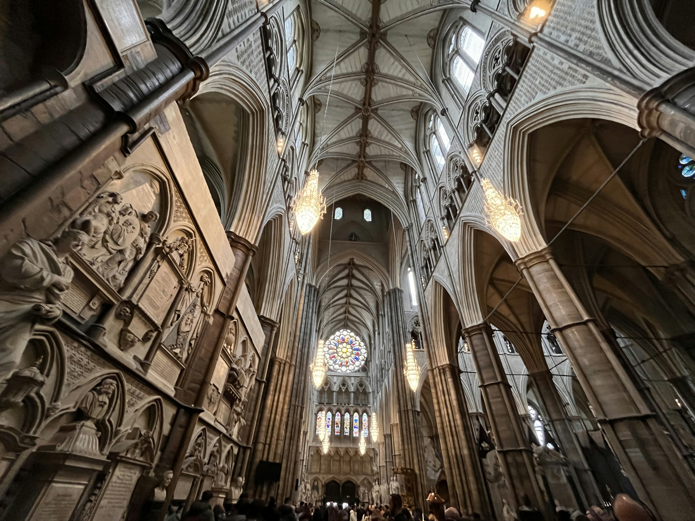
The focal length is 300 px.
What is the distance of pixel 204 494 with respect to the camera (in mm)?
4078

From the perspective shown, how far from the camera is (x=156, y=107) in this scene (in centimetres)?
350

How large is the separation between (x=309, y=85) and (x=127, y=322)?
12.6 meters

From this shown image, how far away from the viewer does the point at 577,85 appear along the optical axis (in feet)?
19.4

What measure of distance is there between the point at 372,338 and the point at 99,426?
29783 mm

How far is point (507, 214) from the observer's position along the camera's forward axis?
6520 mm

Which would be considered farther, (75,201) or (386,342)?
(386,342)

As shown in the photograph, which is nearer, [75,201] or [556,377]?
[75,201]

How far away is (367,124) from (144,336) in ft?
51.6

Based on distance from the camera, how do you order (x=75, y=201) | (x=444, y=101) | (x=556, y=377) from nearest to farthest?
(x=75, y=201)
(x=444, y=101)
(x=556, y=377)

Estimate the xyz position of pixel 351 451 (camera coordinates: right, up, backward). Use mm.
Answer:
(340, -18425, -28719)

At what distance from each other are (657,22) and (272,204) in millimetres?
8998

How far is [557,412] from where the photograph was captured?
11891 millimetres

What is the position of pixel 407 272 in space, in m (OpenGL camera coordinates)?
(4.48, -0.87, -22.31)

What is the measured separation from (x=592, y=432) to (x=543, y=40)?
15.5 meters

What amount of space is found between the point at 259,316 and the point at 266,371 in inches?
75.0

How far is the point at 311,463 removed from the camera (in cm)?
2805

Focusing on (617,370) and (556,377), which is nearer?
(617,370)

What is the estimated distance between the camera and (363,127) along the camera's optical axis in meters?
16.7

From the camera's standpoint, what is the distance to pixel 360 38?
528 inches

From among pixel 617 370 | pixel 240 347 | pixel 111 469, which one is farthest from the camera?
pixel 240 347

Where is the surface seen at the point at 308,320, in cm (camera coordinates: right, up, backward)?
(-255, -391, -1934)

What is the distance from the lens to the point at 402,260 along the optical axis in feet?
71.5
